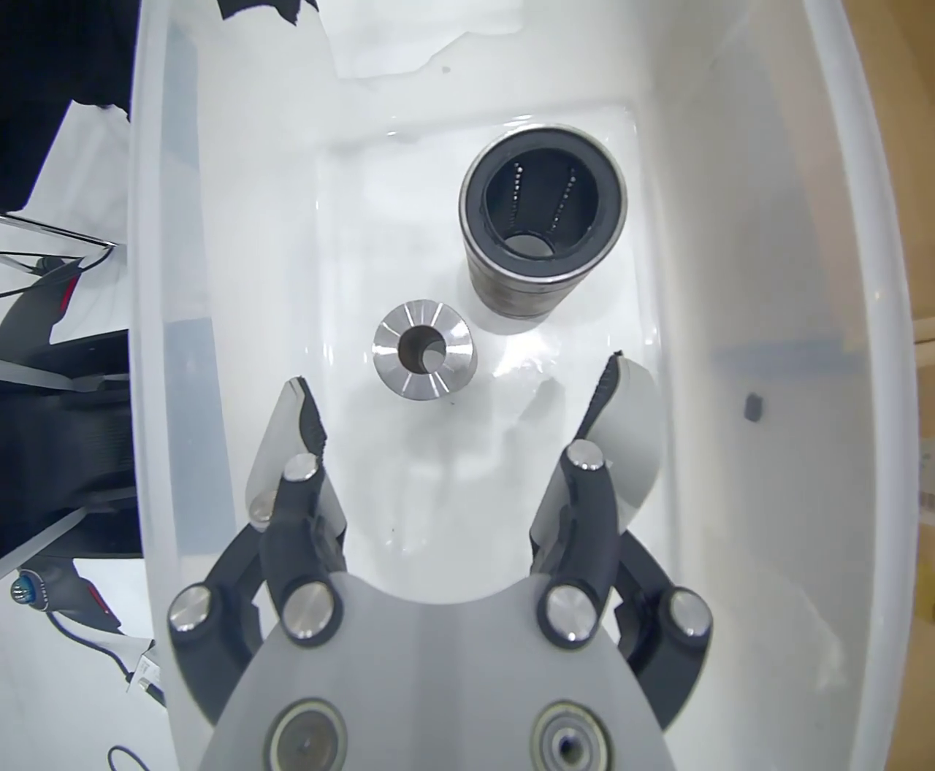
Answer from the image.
### Does a 0.7 inches opening suffice to grasp the smaller silver slotted bushing at (424, 346) across its width? Format: JSON
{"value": false}

### How far away does the smaller silver slotted bushing at (424, 346) sit from the point where this was shot (inches)? Roughly is fine. Format: JSON
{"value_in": 5}

